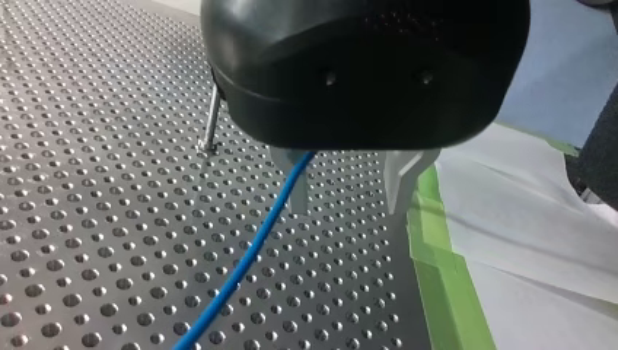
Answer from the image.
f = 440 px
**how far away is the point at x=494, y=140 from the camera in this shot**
approx. 0.685 metres

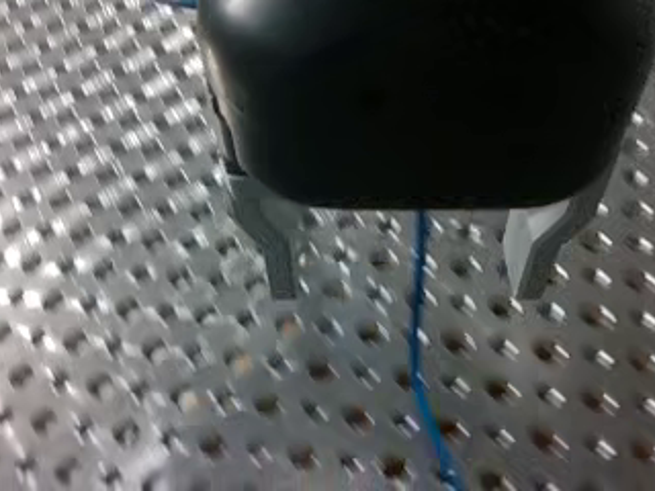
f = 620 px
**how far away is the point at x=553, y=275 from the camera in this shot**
approx. 0.206 metres

